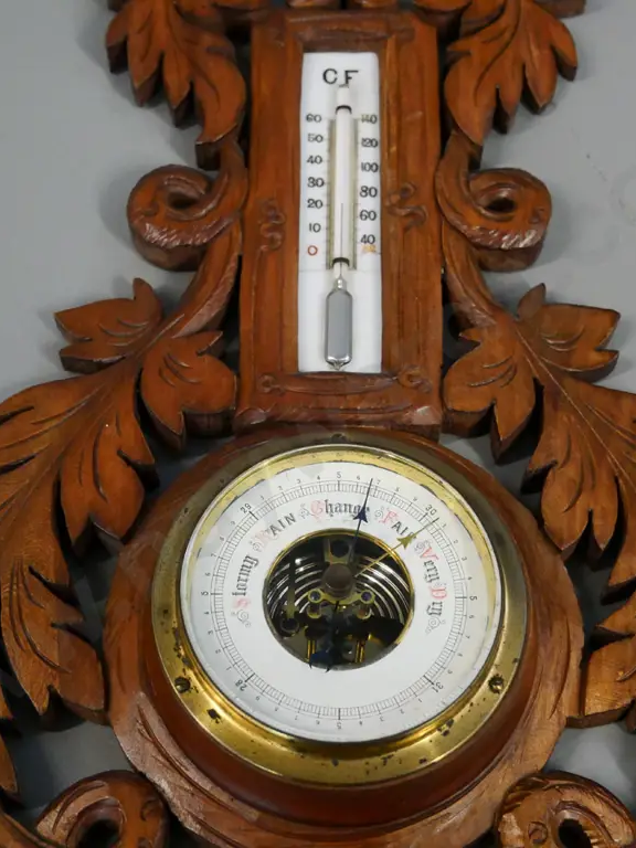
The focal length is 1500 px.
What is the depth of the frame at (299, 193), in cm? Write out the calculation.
Edges: (347, 10), (336, 421)
True size ≈ 18.4 cm
Size in the image = √((347 - 336)² + (421 - 10)²) = 411 px
Distance = focal length × true size / size in the image = 1500 × 18.4 / 411 = 67.2 cm
